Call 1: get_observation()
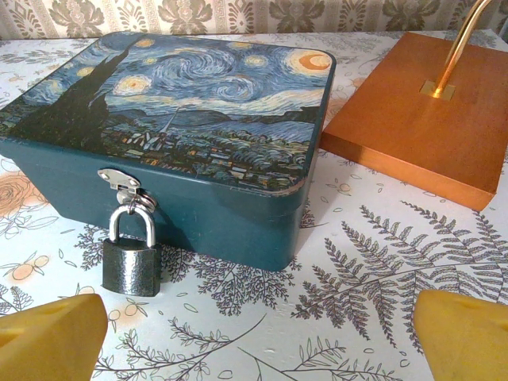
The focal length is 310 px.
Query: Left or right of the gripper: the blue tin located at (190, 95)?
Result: Aligning the TCP with the blue tin located at (190, 95) requires a shift to the left.
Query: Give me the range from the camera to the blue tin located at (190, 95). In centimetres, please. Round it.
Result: The camera depth at the blue tin located at (190, 95) is 17 cm.
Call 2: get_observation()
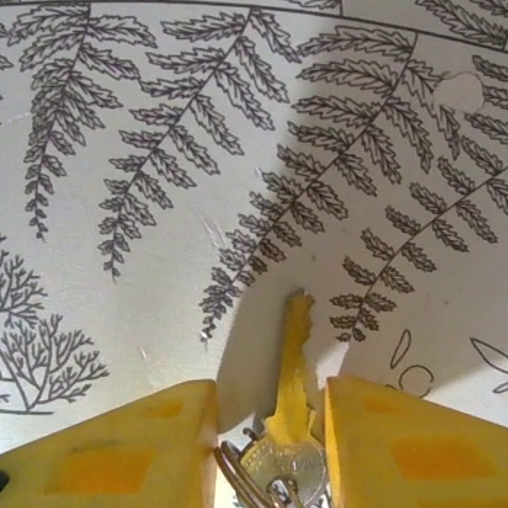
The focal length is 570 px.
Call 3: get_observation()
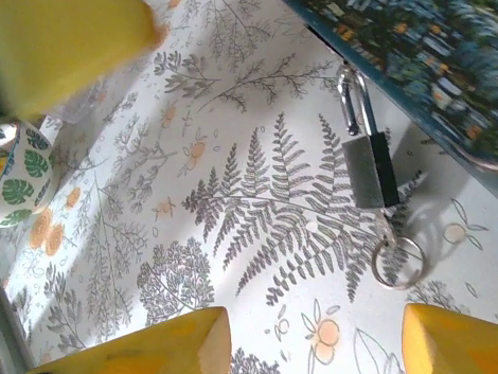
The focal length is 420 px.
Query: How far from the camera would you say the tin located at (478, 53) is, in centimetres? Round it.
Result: The tin located at (478, 53) has a depth from the camera of 9 cm.
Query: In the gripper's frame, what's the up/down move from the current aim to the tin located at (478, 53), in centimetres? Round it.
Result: The up/down offset of the tin located at (478, 53) from the tool axis, in the gripper frame, is 6 cm up.
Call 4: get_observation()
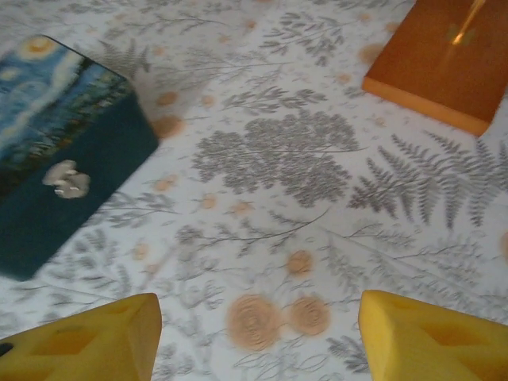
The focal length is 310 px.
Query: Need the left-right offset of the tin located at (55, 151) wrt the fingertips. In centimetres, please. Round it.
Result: Taken left-right from the claw, the tin located at (55, 151) is located 14 cm left.
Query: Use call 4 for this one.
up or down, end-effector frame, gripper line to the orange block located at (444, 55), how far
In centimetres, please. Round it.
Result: In the gripper frame, the vertical correction needed to align with the orange block located at (444, 55) is 6 cm up.
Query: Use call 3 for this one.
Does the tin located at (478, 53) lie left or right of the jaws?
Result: To grasp the tin located at (478, 53), the jaws have to slide right.
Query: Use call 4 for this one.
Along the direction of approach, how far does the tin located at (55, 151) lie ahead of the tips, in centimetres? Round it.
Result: The tin located at (55, 151) lies ahead of the gripper tips, along the gripper axis, by 14 cm.
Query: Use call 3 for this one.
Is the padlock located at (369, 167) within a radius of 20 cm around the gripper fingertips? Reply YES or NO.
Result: YES
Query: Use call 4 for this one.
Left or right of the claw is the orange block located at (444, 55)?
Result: In the photo, the orange block located at (444, 55) is found to the right of the gripper.
